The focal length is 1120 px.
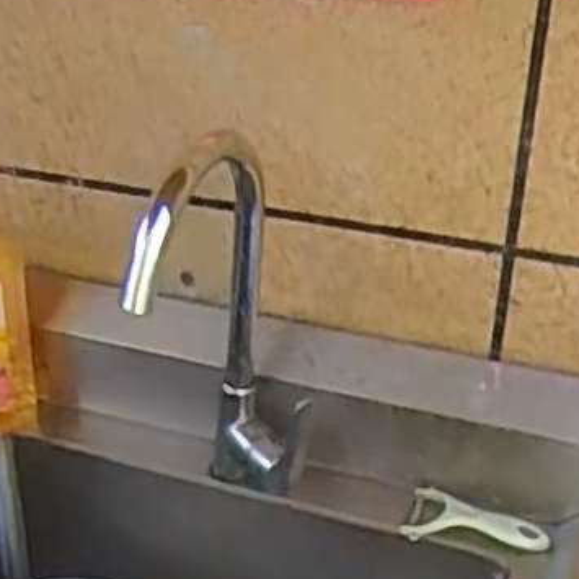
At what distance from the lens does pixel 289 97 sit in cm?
93.9

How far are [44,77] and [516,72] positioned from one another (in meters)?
0.42

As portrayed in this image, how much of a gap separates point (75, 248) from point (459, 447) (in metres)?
0.40

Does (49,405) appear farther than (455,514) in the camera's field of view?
Yes

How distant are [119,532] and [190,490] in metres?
0.14

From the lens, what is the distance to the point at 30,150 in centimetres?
103.0

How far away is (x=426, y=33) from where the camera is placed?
0.86 metres

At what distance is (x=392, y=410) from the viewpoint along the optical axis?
3.186 feet

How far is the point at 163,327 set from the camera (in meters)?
1.02

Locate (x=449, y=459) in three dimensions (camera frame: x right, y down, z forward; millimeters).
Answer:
(140, 149, 978)

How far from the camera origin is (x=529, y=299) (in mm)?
929

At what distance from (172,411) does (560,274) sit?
371mm

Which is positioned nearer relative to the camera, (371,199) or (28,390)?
(371,199)

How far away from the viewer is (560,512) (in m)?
0.96

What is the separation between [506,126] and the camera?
0.87m

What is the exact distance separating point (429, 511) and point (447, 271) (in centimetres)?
20.5

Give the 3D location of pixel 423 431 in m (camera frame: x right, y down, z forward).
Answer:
(0.116, 0.124, 0.974)

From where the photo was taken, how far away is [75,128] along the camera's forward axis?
3.261 feet

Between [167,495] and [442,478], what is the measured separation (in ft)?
0.85

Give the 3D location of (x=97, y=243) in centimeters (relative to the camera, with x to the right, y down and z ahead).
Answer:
(-17.9, -4.2, 103.4)

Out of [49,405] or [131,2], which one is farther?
[49,405]
